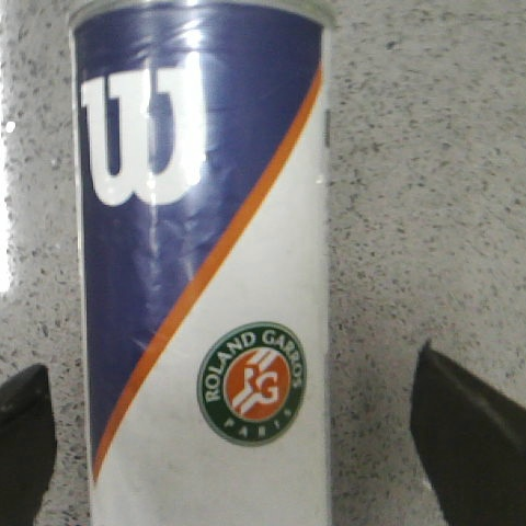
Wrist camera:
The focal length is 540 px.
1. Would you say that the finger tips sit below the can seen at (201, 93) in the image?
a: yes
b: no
a
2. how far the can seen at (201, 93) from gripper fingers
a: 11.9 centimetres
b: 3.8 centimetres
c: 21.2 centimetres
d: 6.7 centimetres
d
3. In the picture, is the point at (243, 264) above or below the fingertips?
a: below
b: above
b
